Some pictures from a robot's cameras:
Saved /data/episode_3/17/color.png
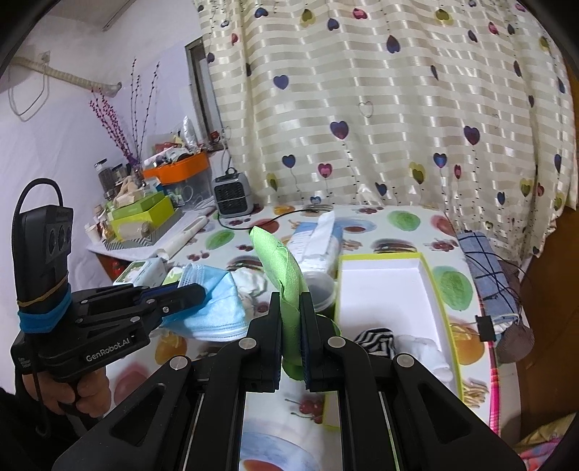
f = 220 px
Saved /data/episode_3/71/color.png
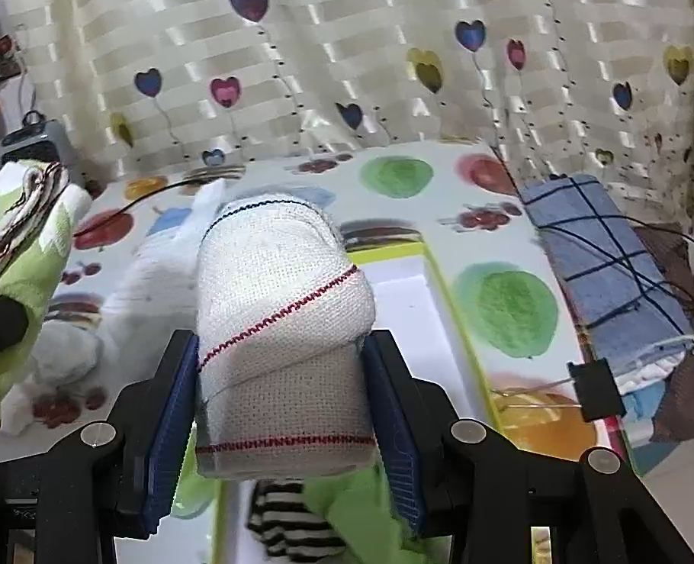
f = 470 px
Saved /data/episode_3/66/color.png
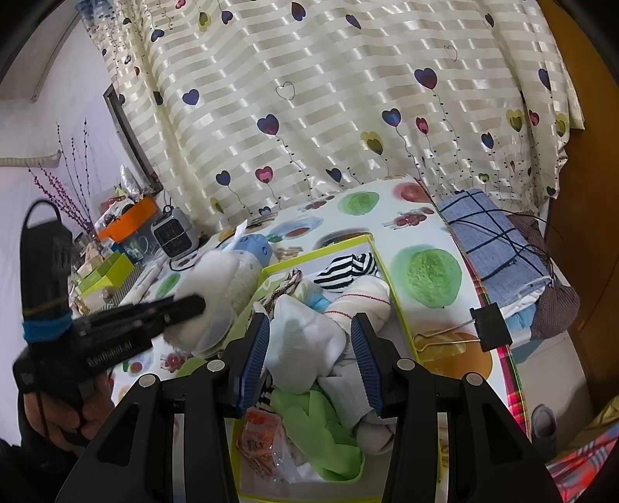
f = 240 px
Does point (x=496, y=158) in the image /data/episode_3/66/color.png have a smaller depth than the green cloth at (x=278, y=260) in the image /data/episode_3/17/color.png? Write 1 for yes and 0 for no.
0

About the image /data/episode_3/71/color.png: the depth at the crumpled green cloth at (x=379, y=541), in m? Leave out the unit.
0.184

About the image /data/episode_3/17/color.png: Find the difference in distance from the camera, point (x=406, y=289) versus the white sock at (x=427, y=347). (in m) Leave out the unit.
0.140

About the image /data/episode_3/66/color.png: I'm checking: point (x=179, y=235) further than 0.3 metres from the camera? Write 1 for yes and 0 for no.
1

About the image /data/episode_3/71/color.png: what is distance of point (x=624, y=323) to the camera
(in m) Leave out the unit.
0.556

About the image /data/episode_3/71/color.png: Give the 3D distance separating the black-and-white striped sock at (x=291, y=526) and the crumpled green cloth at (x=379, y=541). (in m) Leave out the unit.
0.053

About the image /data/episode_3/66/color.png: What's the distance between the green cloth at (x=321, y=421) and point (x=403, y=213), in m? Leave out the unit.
0.329

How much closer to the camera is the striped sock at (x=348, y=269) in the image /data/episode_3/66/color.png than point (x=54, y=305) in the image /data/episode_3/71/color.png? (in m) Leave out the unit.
0.151

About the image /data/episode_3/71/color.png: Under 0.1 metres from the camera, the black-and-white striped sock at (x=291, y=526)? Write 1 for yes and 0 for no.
0

